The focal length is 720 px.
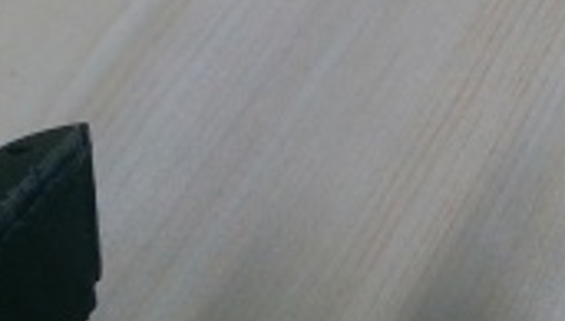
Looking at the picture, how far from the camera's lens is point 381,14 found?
15.6 centimetres

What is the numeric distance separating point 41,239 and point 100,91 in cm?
7.5

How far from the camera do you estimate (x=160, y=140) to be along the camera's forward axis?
14.6cm

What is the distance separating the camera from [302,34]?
15.5 cm

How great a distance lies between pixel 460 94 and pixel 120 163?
71 mm

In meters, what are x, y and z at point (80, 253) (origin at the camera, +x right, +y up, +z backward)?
(-0.024, -0.011, -0.089)

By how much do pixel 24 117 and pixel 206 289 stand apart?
52 mm

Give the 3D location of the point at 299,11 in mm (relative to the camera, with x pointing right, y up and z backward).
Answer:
(4, 33, -157)

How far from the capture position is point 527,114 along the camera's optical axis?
0.482ft

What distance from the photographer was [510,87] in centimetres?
14.9

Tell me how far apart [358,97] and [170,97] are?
0.039 meters

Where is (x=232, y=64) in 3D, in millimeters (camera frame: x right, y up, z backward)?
(-10, 20, -152)

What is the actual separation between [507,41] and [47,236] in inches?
4.32

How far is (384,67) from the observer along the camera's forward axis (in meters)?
0.151

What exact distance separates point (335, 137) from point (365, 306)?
0.034m

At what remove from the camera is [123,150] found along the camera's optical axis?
14.5cm

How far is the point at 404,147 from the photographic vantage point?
5.69 inches

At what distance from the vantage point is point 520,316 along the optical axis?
0.131 m
